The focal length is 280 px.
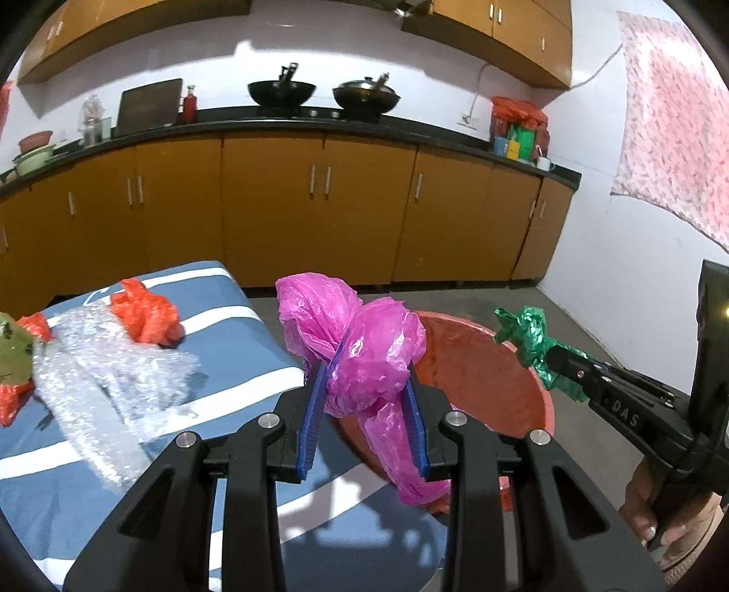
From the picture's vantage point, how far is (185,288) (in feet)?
1.218

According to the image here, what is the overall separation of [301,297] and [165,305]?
9.40 inches

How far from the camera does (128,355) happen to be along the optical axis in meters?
0.176

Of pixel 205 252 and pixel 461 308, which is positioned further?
pixel 461 308

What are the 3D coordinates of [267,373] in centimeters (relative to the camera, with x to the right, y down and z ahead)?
(-10.2, 8.1, 27.5)

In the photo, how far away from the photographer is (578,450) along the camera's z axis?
2.247ft

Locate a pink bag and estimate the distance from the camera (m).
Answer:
(360, 337), 0.113 m

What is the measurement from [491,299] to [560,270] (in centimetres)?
59.8

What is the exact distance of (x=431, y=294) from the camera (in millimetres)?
1446

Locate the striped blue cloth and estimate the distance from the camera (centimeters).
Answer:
(237, 319), 33.6 centimeters

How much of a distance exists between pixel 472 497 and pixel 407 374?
6.1 cm

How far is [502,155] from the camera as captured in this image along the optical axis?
147.3cm

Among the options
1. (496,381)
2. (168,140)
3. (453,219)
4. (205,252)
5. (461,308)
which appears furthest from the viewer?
(461,308)

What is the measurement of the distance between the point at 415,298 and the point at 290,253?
2.125ft

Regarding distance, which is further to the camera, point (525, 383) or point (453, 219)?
point (453, 219)

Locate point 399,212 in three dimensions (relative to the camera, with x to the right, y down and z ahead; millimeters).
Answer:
(150, -357, 1167)

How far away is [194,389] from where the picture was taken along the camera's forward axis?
237 millimetres

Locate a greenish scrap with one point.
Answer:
[12,351]

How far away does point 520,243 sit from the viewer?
1437 millimetres

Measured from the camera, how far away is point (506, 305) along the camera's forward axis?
1459 millimetres

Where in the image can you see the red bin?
(483, 364)
